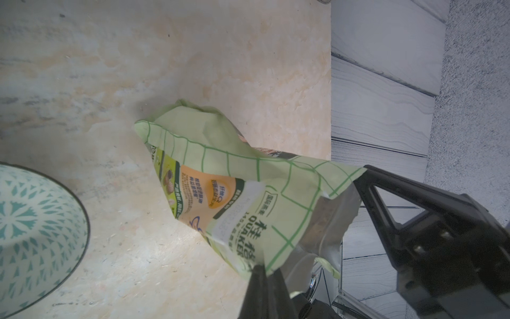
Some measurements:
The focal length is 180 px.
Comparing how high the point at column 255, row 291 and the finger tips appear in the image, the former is lower.
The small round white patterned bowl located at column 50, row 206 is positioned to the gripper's left.
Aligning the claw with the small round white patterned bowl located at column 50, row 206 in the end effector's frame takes 20.3 centimeters left and 2.0 centimeters down.
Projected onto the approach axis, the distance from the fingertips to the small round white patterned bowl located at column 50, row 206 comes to 7.6 centimeters.
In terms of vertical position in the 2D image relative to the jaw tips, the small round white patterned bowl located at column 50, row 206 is further up.
